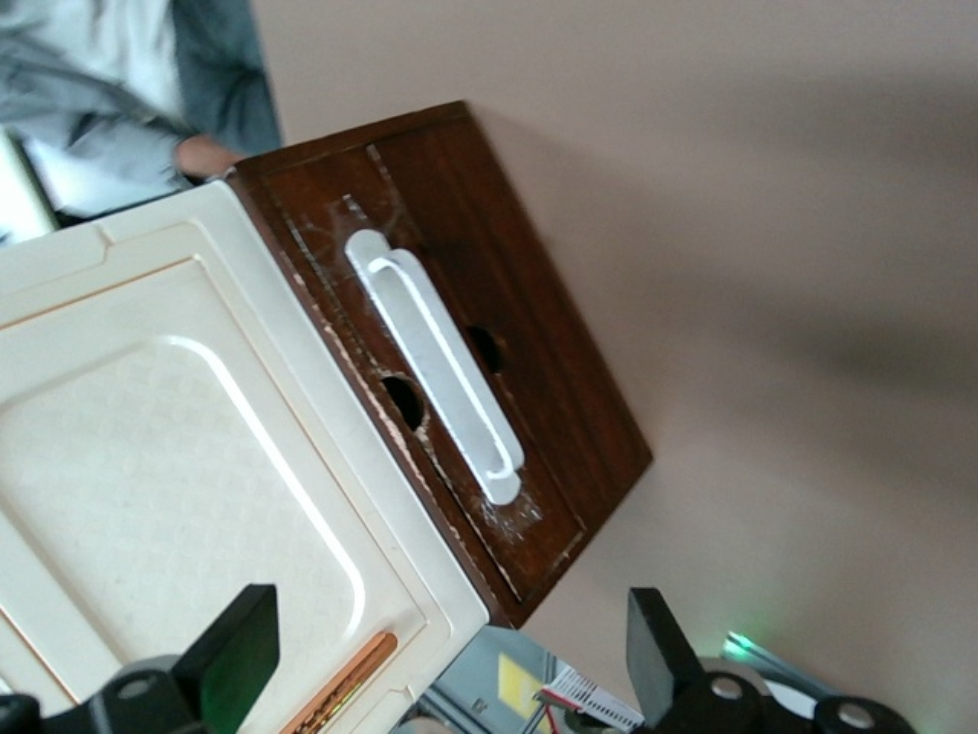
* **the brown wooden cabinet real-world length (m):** 0.342
